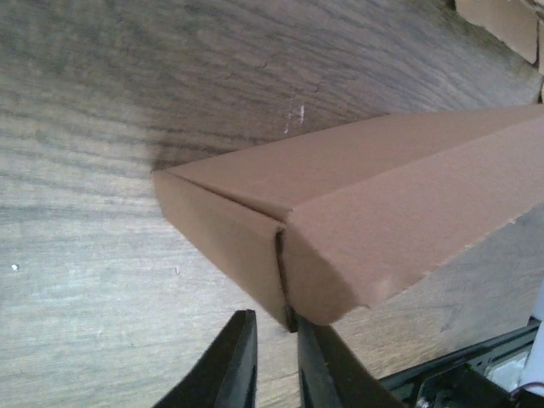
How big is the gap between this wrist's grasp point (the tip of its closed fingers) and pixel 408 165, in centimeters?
7.1

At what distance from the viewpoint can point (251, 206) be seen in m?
0.107

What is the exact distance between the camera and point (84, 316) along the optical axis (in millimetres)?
188

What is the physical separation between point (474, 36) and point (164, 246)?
34.4cm

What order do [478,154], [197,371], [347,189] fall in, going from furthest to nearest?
[478,154], [347,189], [197,371]

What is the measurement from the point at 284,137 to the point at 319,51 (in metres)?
0.064

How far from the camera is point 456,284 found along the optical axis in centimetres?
42.4

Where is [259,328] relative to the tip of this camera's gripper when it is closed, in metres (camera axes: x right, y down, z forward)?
(-0.013, 0.061, 0.167)

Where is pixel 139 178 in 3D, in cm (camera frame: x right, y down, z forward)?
(-7.6, -1.6, 18.7)

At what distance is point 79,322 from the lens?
0.187m

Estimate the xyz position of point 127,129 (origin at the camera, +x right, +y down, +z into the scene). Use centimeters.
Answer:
(-7.9, -4.1, 17.7)

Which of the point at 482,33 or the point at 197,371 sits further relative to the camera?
the point at 482,33

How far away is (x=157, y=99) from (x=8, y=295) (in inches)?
4.96

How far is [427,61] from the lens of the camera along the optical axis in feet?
0.959

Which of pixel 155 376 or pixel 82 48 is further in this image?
pixel 155 376

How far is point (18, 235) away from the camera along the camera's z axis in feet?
0.532

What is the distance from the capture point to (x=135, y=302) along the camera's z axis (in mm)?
202

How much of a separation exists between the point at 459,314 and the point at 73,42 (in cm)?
50.8

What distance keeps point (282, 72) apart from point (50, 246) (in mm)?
170

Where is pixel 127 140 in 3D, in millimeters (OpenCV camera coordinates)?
(-80, -36, 179)

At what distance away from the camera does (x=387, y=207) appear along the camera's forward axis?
0.328 ft

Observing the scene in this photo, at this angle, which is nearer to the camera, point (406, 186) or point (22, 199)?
point (406, 186)

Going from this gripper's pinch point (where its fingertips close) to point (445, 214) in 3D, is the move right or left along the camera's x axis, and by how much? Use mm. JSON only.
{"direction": "right", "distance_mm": 51}

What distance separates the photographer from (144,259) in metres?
0.199

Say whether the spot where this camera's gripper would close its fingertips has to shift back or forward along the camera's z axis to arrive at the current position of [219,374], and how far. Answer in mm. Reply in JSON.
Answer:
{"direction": "back", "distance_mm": 37}

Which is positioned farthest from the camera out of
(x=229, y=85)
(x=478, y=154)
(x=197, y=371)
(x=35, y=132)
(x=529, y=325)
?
(x=529, y=325)

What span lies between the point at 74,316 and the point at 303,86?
0.660 ft
